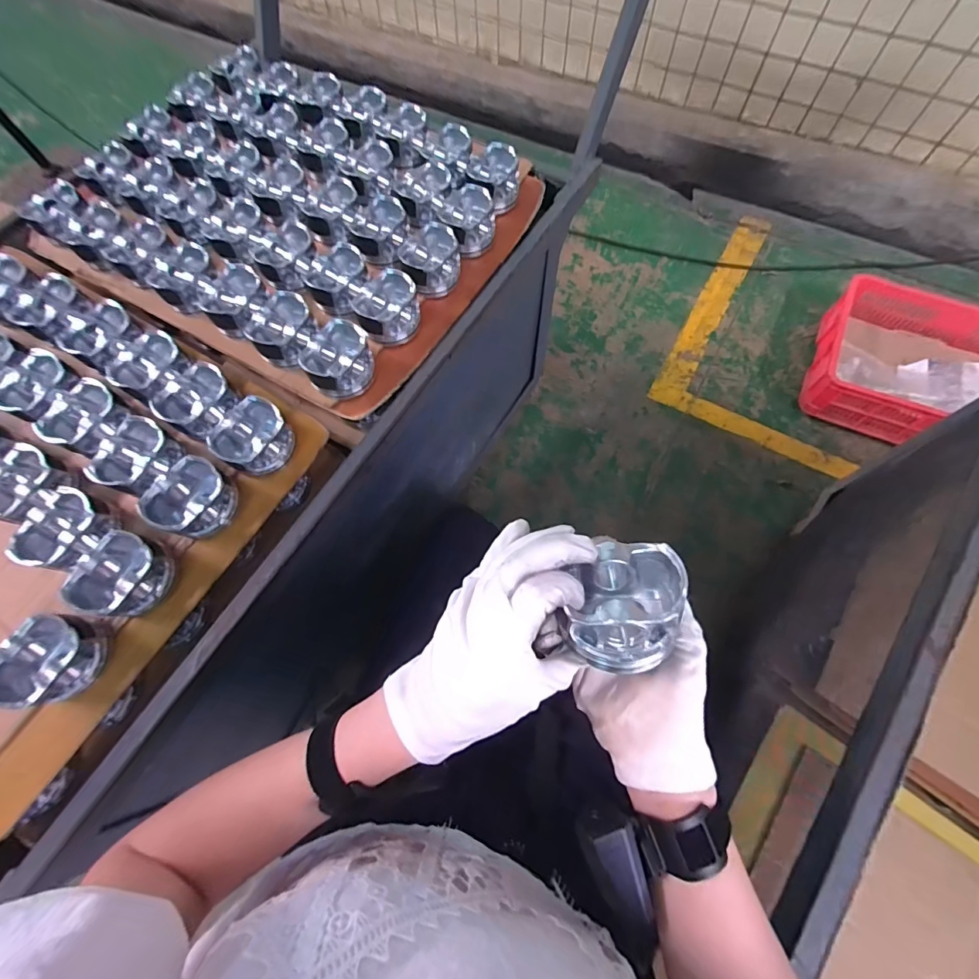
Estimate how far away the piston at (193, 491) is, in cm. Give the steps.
Endpoints: (151, 526), (214, 466)
Actual size: about 9.7 cm
Size in the image = sqrt((214 - 151)^2 + (526 - 466)^2) = 87 px
Focal length: about 440 px
Distance = focal length * actual size / size in the image = 440 * 9.7 / 87 = 49.1 cm
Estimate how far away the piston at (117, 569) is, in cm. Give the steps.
Endpoints: (65, 579), (174, 579)
Actual size: about 11.2 cm
Size in the image = 174 - 65 = 109 px
Distance = focal length * actual size / size in the image = 440 * 11.2 / 109 = 45.2 cm
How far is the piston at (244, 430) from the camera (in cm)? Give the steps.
Endpoints: (224, 412), (288, 460)
Actual size: about 9.3 cm
Size in the image = sqrt((288 - 224)^2 + (460 - 412)^2) = 80 px
Distance = focal length * actual size / size in the image = 440 * 9.3 / 80 = 51.2 cm
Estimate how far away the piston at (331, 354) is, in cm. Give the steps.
Endpoints: (312, 335), (369, 386)
Actual size: about 9.4 cm
Size in the image = sqrt((369 - 312)^2 + (386 - 335)^2) = 76 px
Distance = focal length * actual size / size in the image = 440 * 9.4 / 76 = 54.4 cm
